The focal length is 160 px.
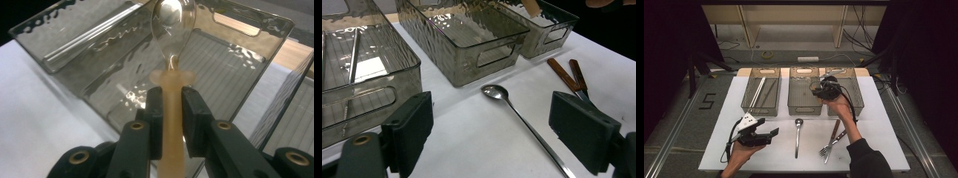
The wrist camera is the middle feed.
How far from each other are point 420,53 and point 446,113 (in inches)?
5.95

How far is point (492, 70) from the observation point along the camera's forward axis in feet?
0.956

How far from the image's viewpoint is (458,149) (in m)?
0.192

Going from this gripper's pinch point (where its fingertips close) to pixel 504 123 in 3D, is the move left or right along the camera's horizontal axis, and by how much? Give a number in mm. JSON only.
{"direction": "right", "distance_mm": 27}

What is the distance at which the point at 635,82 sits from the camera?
1.181 ft

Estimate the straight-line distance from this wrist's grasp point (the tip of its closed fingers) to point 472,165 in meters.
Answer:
0.108

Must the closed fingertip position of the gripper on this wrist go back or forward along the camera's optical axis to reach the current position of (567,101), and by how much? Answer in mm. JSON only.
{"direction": "back", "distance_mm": 29}

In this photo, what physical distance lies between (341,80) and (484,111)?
215 millimetres

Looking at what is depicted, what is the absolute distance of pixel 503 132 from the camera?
21.8cm

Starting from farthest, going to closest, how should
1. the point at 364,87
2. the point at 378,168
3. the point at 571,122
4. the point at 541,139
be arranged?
the point at 541,139
the point at 364,87
the point at 571,122
the point at 378,168

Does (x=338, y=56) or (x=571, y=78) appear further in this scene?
(x=571, y=78)

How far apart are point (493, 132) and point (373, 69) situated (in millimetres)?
216

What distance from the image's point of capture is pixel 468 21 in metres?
0.418

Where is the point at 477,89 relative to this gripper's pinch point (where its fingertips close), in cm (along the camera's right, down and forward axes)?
(-1.1, -0.6, 15.6)

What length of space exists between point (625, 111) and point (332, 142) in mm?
437

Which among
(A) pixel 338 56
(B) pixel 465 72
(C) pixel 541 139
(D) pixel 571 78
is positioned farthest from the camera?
(D) pixel 571 78

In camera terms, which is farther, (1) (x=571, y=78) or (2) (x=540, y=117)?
(1) (x=571, y=78)

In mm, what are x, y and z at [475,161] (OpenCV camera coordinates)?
(-4, 84, 186)

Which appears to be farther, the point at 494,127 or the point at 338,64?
the point at 338,64

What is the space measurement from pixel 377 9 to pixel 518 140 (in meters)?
0.299

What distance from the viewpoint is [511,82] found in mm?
294

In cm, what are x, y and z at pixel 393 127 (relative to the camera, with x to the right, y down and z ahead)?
(-3.3, 1.5, 6.2)

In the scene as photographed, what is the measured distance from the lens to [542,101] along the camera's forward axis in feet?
0.895

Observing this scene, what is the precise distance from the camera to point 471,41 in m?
0.366

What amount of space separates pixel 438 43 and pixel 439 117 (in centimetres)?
11.4

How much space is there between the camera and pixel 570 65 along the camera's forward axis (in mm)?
363

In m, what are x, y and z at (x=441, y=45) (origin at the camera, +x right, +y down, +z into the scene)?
(-0.057, -0.066, 0.245)
